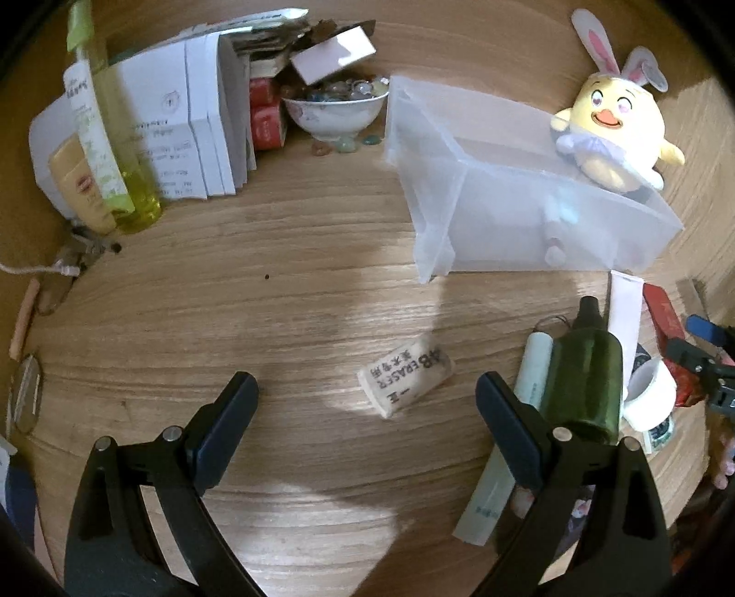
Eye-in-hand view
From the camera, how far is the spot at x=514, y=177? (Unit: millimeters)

98 mm from the camera.

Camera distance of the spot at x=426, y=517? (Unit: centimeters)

Estimated at 9 cm.

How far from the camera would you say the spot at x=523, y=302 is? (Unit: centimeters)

The spot at x=523, y=302 sits about 15 cm away.

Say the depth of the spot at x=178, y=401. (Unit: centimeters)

About 11 cm from the camera.

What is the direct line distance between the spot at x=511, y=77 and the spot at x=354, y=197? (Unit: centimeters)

approx 31 cm

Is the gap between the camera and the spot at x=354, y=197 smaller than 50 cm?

Yes

